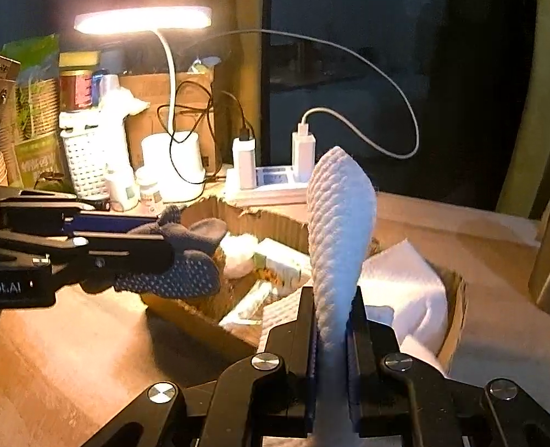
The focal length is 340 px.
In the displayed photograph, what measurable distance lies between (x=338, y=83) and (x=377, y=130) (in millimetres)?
139

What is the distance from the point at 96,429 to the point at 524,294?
424mm

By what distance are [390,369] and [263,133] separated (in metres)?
0.624

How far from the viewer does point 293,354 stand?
0.282 feet

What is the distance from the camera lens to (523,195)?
0.717 m

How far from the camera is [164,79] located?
46.2 cm

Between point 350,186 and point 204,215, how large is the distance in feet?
0.827

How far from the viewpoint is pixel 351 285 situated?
103mm

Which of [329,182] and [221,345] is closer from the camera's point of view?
[329,182]

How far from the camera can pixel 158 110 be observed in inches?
19.95

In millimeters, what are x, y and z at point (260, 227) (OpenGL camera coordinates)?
(-15, -4, -331)

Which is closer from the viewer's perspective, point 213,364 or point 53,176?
point 213,364

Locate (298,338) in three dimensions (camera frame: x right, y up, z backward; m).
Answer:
(0.006, -0.032, -0.091)

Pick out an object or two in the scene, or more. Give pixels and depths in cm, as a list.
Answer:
- lamp (143, 19): 29.3 cm
- wooden table (493, 287): 30.2 cm
- white cloth (339, 221): 11.3 cm

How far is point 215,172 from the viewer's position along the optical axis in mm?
563

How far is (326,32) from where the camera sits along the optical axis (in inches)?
24.60

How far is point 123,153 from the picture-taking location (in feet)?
1.485

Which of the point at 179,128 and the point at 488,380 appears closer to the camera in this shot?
the point at 488,380
